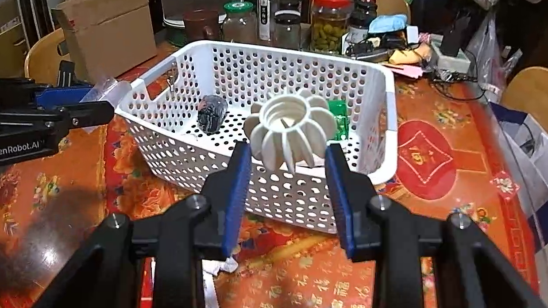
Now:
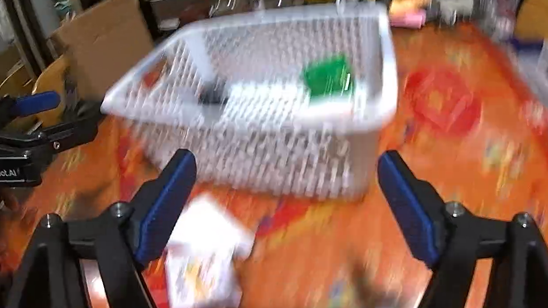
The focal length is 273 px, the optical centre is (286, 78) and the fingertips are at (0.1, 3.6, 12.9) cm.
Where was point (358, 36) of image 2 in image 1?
[363, 83]
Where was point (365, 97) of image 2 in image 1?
[357, 142]
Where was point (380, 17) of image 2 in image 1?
[387, 72]
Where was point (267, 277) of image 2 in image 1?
[245, 295]
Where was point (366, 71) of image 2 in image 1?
[362, 118]
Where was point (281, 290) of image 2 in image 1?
out of view
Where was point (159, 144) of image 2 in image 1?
[154, 148]
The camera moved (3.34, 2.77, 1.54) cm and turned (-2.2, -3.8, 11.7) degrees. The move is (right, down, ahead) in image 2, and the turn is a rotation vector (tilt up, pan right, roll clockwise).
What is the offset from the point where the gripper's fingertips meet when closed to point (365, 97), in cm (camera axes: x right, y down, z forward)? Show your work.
Same point in image 1: (357, 142)
Lens distortion: too large to triangulate
Estimated depth ≈ 36.2 cm
Right of the camera ≈ 10.8 cm
Down from the camera ≈ 2.5 cm
Offset = (right, down, depth) - fingertips = (10.8, 2.5, 36.2) - (0.1, 3.6, 12.9) = (10.7, -1.1, 23.3) cm
Would the fingertips close on that exact spot? no
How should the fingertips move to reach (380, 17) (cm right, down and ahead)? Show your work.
Same point in image 1: (387, 72)
Lens distortion: small
With the camera's turn undone = (387, 72) rotated by (2.2, 3.8, -11.7) degrees = (404, 38)
Parallax in x = 404 - 380 = 24 px
Pixels from centre = 404 - 286 = 118 px
Depth = (focal length · move right - pixels from centre · move ahead) / parallax = (273 · 3.34 - 118 · 1.54) / 24 = (911.82 - 181.72) / 24 = 730.1 / 24 = 30.4 cm
Right of the camera ≈ 11.1 cm
Down from the camera ≈ -7.2 cm
Offset = (right, down, depth) - fingertips = (11.1, -7.2, 30.4) - (0.1, 3.6, 12.9) = (11.0, -10.8, 17.5) cm
Would the fingertips close on that exact spot? no
